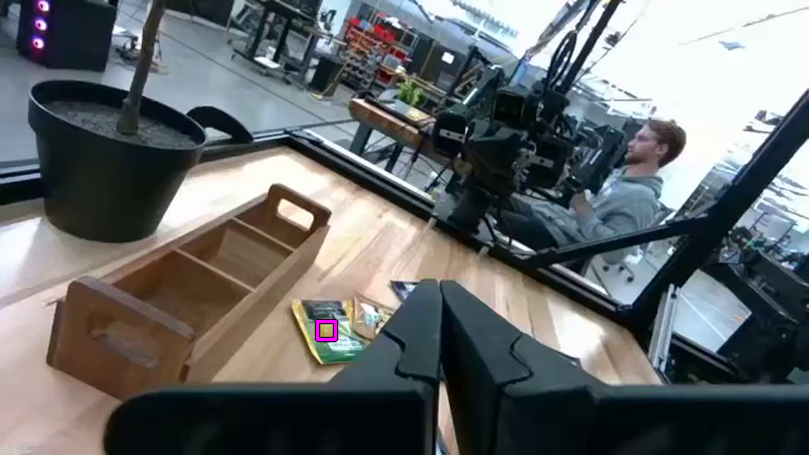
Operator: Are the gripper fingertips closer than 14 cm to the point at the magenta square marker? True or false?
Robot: false
